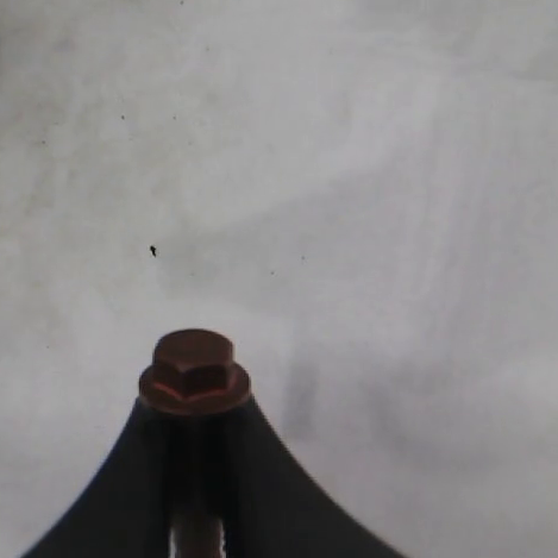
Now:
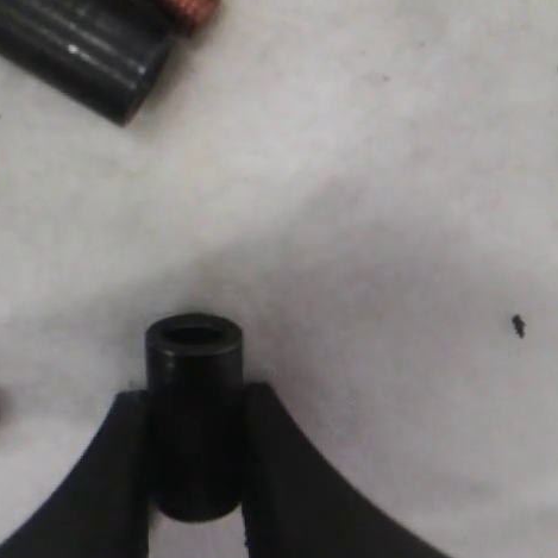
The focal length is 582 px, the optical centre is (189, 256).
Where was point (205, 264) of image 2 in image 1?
out of view
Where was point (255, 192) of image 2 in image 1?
out of view
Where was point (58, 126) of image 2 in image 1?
out of view
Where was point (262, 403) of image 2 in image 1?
on the gripper
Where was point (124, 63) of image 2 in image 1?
out of view
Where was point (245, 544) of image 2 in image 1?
on the gripper
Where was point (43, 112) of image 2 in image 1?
out of view
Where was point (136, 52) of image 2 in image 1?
out of view
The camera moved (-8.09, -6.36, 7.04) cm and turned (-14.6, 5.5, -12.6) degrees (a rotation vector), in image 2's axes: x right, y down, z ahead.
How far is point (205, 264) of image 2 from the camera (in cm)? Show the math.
Match in image 1: out of view, so can't triangulate
Depth by eye ≈ 10.6 cm
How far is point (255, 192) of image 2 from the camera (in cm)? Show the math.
Match in image 1: out of view, so can't triangulate
Depth by eye ≈ 10.2 cm
